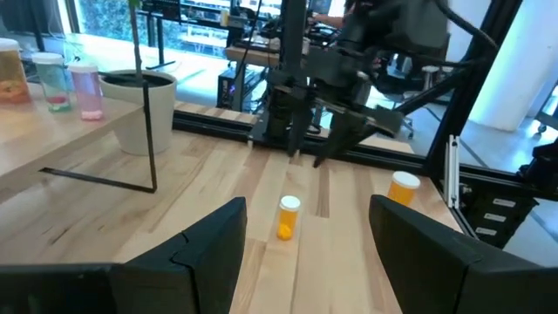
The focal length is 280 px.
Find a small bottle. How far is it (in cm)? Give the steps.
Location: (84, 70)
Endpoints: (82, 62), (91, 119)
Size in the image = √((91 − 82)² + (119 − 62)²) = 58 px
Real size ≈ 6.1 cm
Distance from the camera = focal length × real size / size in the image = 280 × 6.1 / 58 = 29.4 cm
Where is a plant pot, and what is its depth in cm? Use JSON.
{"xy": [131, 133], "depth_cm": 52.5}
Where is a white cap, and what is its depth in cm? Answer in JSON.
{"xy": [405, 180], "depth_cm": 47.5}
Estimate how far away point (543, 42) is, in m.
3.169
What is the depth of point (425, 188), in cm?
59.4
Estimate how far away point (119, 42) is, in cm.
405.9
